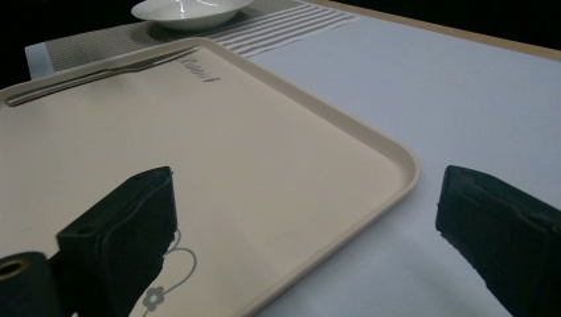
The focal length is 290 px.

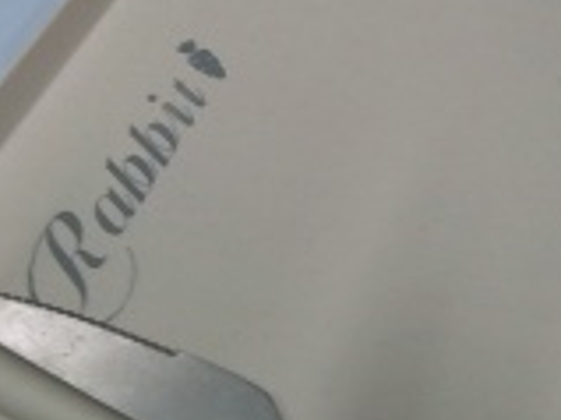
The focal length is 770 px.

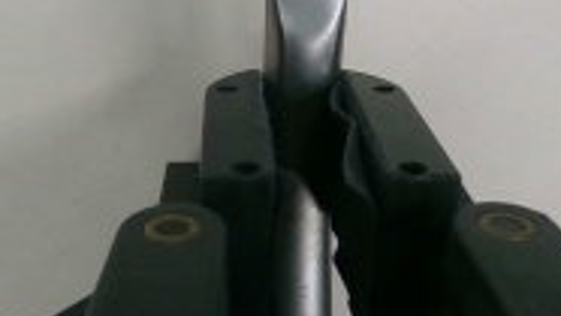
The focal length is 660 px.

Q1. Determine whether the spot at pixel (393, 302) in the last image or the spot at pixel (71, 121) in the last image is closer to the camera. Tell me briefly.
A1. Closer: the spot at pixel (393, 302) in the last image

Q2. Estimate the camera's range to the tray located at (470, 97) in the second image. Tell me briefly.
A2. I'd say 237 millimeters.

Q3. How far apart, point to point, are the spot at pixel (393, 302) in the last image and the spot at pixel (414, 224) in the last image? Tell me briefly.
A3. Best guess: 11 millimeters.

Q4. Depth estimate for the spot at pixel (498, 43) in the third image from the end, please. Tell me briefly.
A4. 385 millimeters.

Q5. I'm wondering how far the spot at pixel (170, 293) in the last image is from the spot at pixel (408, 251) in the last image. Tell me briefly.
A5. That's roughly 31 millimeters.

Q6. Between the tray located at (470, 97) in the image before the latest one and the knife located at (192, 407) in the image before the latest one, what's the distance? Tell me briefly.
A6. Roughly 125 millimeters in a straight line.

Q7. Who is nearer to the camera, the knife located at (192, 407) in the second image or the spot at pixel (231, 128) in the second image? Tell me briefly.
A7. The knife located at (192, 407) in the second image, by the look of it.

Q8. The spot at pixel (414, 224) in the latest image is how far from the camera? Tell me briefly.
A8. The depth is 80 millimeters.

